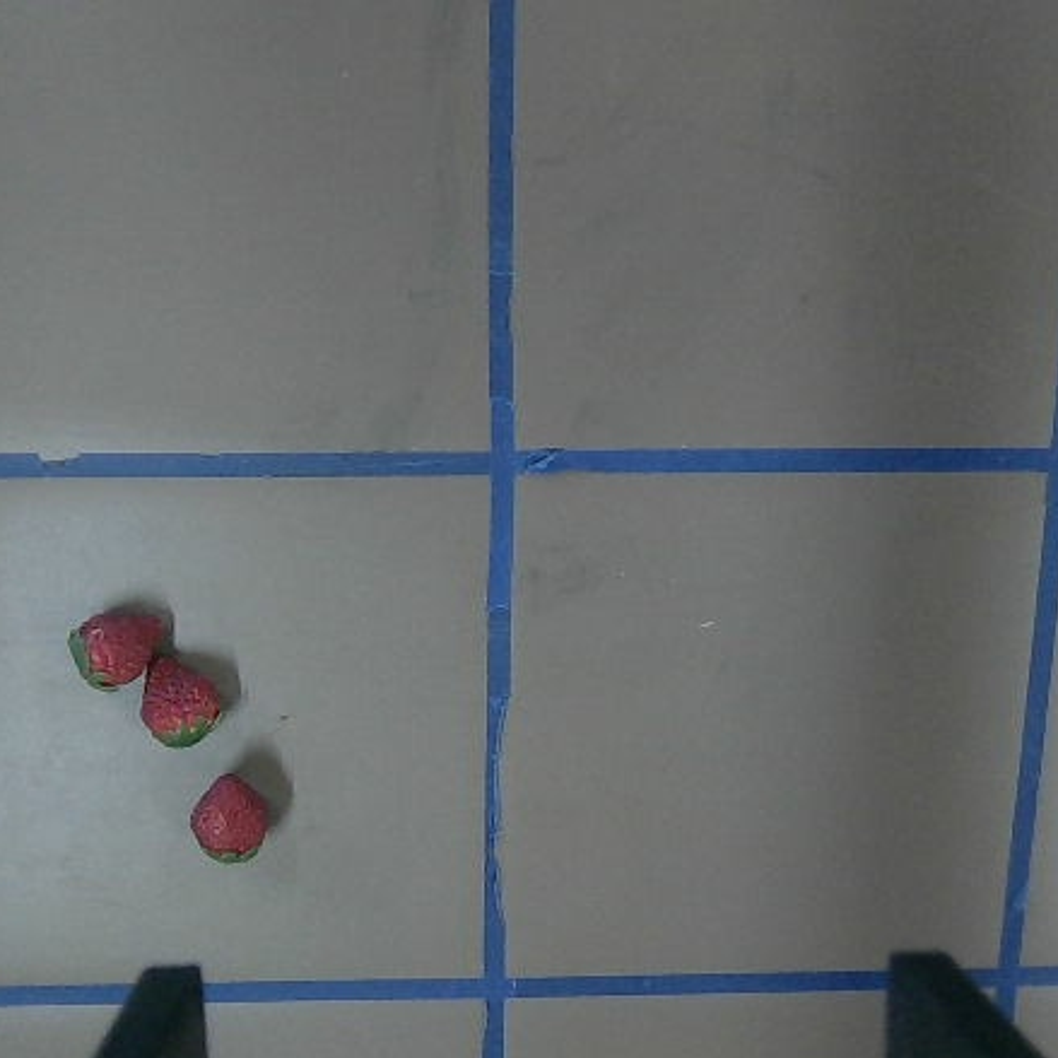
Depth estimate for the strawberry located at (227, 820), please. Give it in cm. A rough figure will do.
46 cm
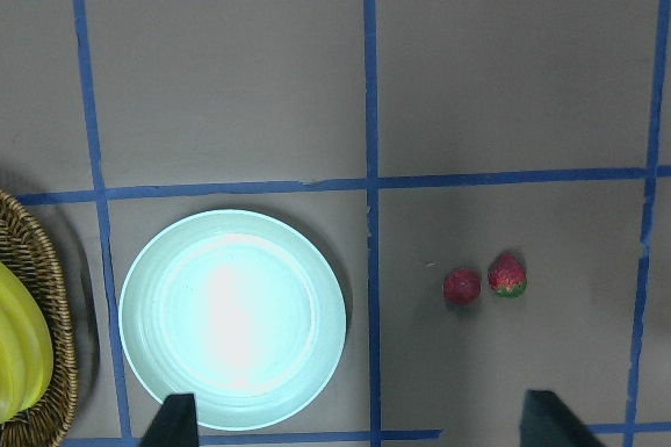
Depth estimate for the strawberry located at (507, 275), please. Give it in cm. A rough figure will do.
46 cm
